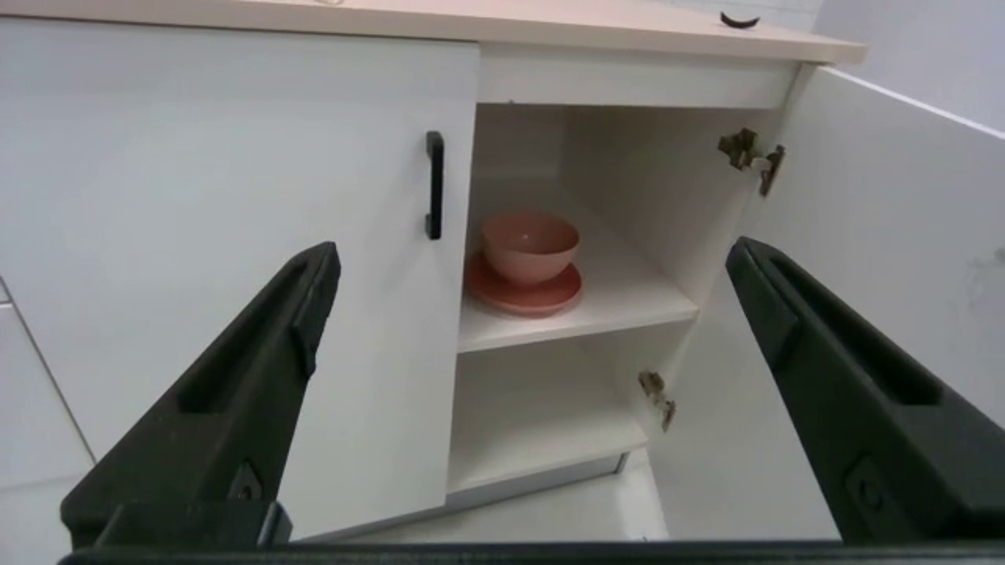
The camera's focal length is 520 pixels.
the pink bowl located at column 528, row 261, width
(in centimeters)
About 13.6 cm
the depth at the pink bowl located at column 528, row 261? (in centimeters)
About 69.8 cm
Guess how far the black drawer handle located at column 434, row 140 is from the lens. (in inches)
About 17.6 in
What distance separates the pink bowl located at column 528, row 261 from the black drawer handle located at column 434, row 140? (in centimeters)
About 28.2 cm
